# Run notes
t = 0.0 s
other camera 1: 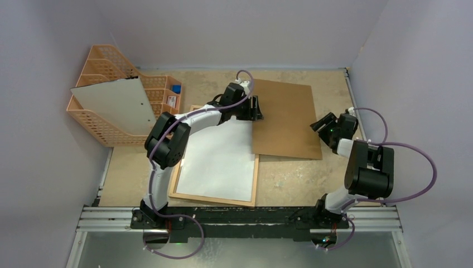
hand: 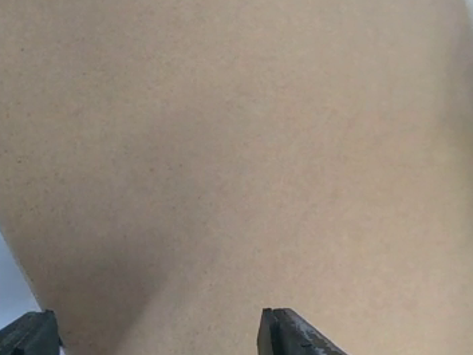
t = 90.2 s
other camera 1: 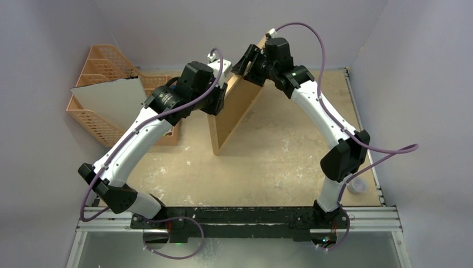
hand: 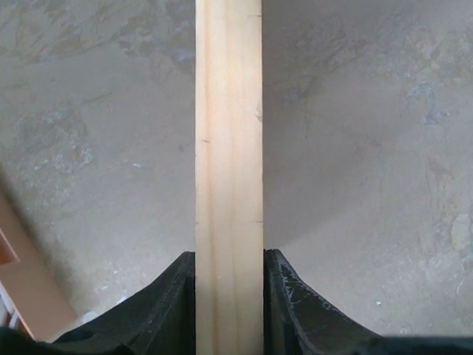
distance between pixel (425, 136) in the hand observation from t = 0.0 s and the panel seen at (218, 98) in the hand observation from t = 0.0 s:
15 centimetres
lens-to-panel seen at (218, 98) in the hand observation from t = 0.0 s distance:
21 centimetres
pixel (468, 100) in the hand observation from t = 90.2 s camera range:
46 centimetres
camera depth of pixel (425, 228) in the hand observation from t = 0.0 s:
31 centimetres
